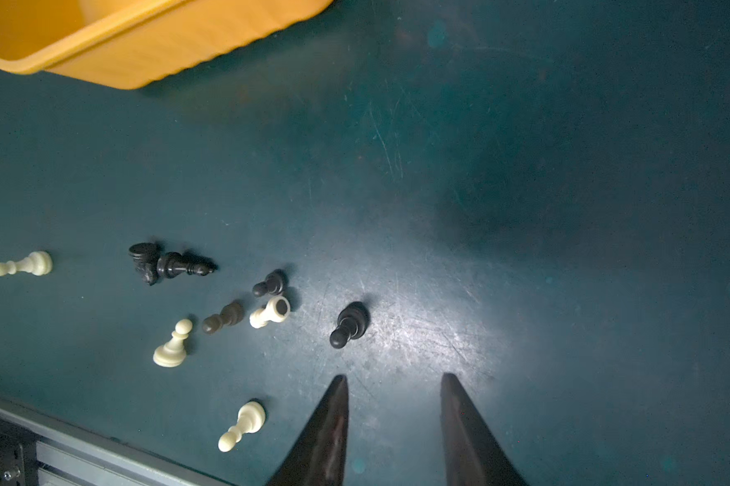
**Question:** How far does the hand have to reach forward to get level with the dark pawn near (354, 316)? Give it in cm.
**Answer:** ~8.6 centimeters.

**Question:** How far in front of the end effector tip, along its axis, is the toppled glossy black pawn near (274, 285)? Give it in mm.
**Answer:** ~106 millimeters.

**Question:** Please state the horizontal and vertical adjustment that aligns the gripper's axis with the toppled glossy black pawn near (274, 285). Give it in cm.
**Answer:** Left 8.4 centimeters, down 3.6 centimeters.

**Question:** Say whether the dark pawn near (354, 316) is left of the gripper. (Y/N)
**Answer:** Y.

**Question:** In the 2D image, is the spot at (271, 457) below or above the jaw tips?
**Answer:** Below.

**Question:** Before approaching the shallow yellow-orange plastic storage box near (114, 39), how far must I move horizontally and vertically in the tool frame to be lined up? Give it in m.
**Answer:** Left 0.153 meters, up 0.110 meters.

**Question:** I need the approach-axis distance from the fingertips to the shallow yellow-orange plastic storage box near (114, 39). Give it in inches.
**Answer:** ~4.7 inches.

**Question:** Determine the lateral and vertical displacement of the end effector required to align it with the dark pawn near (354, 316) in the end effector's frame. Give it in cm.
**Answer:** Left 2.3 centimeters, down 4.5 centimeters.

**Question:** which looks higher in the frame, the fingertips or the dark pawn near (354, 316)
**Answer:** The dark pawn near (354, 316).

